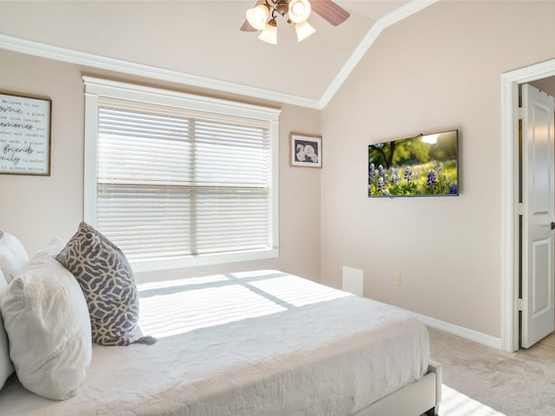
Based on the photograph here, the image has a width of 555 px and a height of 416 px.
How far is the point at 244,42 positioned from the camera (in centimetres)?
336

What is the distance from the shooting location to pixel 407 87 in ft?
11.1

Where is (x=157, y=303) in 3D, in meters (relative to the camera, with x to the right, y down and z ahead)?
(-0.72, 0.58, 2.04)

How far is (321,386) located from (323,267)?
10.2 ft

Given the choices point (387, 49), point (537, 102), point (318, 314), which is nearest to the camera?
point (318, 314)

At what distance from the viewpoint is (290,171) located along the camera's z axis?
4.22 metres

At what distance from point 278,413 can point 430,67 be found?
3191mm

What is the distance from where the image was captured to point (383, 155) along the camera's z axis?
3.57 metres

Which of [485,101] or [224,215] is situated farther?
[224,215]

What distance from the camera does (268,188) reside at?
4095 mm

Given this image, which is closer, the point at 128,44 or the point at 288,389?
the point at 288,389

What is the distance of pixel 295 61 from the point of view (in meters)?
3.76

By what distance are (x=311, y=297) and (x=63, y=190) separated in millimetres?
2338

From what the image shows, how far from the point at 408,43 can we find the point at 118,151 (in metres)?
3.03

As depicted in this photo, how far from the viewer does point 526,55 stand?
8.38ft

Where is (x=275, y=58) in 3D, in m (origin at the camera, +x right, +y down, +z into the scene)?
(-0.02, -1.61, 3.64)

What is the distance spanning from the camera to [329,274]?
434cm

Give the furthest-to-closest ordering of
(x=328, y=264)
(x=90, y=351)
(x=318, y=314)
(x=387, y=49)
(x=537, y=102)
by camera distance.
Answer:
(x=328, y=264)
(x=387, y=49)
(x=537, y=102)
(x=318, y=314)
(x=90, y=351)

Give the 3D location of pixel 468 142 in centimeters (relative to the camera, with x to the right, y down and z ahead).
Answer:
(166, -57, 291)

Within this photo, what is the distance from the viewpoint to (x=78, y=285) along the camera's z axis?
52.9 inches

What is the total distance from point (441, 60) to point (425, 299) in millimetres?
2259

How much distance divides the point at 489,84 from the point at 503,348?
215 cm

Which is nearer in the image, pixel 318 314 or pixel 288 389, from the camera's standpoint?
pixel 288 389
